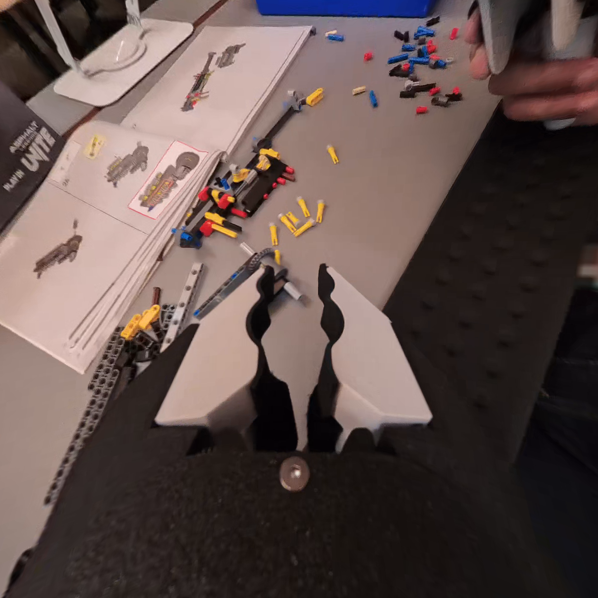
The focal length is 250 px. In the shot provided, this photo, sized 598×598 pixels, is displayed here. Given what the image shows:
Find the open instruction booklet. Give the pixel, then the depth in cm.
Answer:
(97, 291), 24.8 cm

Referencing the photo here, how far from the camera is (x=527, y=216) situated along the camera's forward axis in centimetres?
18.4

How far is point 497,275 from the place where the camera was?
0.171 m

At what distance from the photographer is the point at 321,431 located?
0.167 m

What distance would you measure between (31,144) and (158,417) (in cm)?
45.2

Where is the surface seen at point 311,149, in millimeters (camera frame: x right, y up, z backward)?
(14, 165, -278)

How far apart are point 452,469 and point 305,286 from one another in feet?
0.561

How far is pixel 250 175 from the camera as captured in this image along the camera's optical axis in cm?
26.5

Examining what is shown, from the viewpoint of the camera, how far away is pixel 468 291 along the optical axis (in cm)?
17.0

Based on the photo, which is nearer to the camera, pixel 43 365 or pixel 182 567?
pixel 182 567

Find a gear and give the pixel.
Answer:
(256,259)

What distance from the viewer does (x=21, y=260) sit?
0.930ft

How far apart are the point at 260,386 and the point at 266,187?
0.232 m

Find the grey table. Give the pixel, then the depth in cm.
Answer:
[372, 200], 23.8 cm

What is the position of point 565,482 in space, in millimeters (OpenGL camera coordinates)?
(189, -131, -178)

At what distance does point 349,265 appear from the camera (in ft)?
0.710

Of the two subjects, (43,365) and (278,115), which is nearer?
(43,365)

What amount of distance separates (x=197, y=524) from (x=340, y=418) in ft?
0.139

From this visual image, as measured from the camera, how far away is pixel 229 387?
7.1 cm

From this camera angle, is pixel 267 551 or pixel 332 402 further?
pixel 332 402
